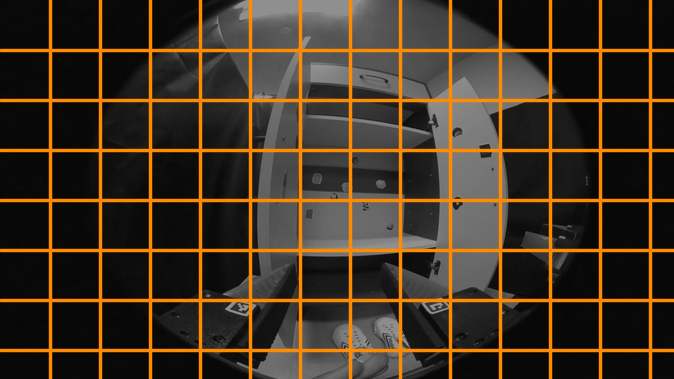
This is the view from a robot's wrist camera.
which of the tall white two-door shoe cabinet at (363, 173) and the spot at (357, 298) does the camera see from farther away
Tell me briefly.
That would be the tall white two-door shoe cabinet at (363, 173).

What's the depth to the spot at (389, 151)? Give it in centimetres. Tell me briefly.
The spot at (389, 151) sits about 71.3 centimetres away.

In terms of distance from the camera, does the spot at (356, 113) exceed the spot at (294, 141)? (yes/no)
yes

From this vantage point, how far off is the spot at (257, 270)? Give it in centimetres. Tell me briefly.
That's 86.3 centimetres.

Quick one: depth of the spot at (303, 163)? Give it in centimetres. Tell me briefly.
Depth: 67.2 centimetres.

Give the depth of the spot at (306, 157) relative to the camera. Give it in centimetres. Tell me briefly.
It's roughly 67.4 centimetres from the lens.

